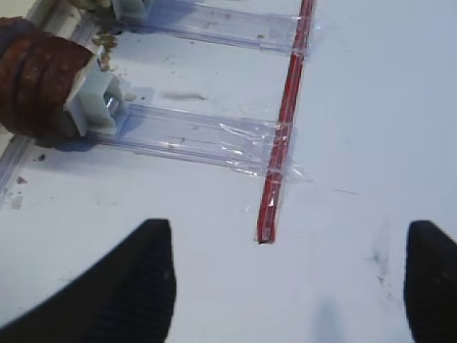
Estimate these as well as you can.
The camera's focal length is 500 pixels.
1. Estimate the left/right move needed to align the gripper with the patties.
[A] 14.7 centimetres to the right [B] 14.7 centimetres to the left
B
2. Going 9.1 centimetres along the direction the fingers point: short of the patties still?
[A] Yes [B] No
A
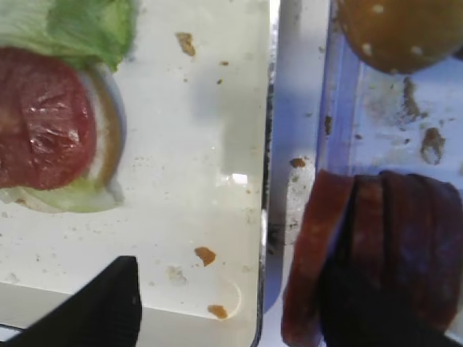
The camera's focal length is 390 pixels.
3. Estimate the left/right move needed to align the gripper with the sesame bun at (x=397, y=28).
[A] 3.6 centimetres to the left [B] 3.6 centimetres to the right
B
